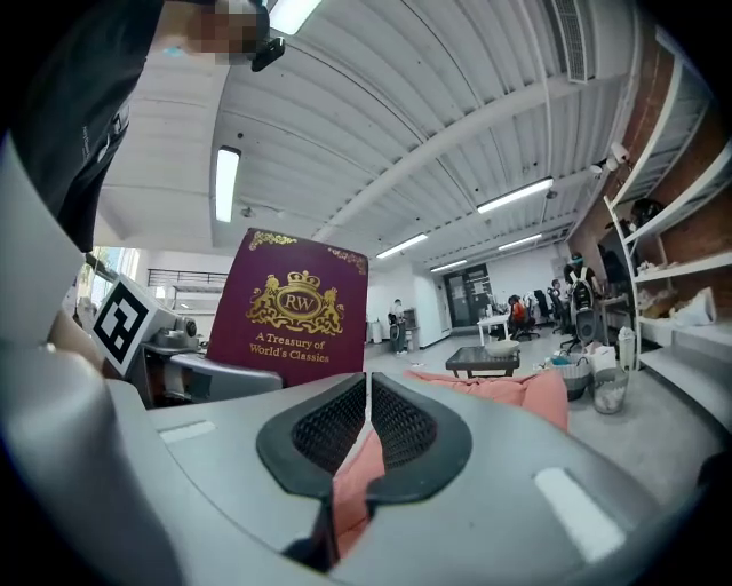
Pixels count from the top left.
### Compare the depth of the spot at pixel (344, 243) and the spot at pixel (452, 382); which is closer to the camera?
The spot at pixel (452, 382)

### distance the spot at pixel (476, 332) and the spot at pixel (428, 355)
~2.08 m

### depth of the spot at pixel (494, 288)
~4.65 m

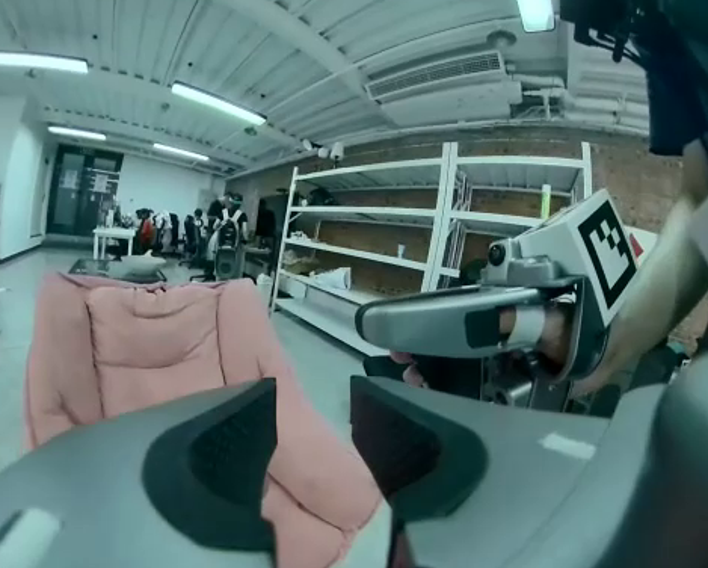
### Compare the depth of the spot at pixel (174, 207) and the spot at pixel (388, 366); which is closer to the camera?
The spot at pixel (388, 366)

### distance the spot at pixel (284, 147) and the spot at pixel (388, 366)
~4.22 m

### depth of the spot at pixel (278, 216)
~3.29 m

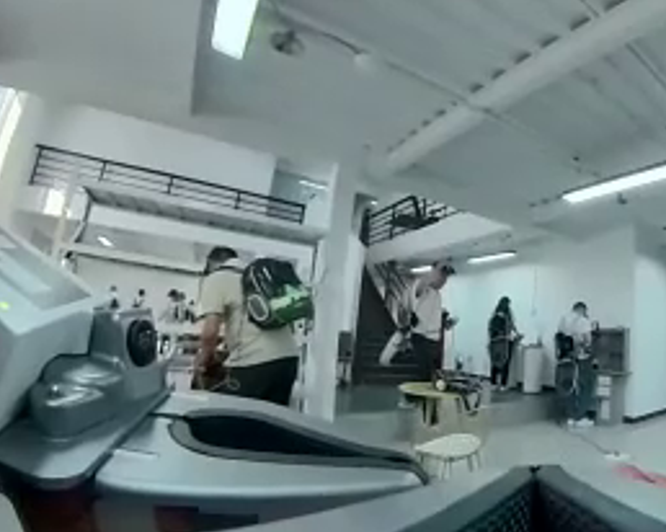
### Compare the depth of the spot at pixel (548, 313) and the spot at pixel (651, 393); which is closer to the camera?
The spot at pixel (651, 393)

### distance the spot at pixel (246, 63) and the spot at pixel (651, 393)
~5.54 m

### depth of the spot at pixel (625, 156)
~2.78 m

